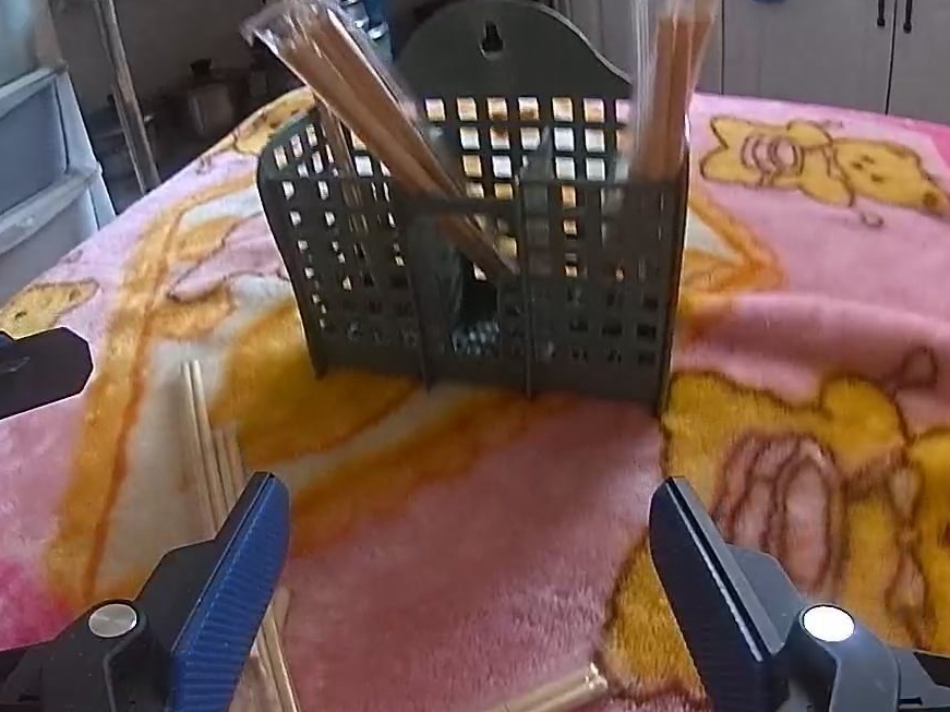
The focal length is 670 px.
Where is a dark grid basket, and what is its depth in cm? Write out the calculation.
Location: (387, 296)
Opposite edges: (452, 380), (482, 97)
Apparent size = √((482 - 452)² + (380 - 97)²) = 285 px
Real size ≈ 13.4 cm
Distance = focal length × real size / apparent size = 670 × 13.4 / 285 = 31.5 cm
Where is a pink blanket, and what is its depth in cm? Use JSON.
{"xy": [914, 398], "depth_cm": 26.4}
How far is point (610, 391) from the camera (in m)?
0.29
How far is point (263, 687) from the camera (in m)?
0.19
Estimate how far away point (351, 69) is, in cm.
21.4
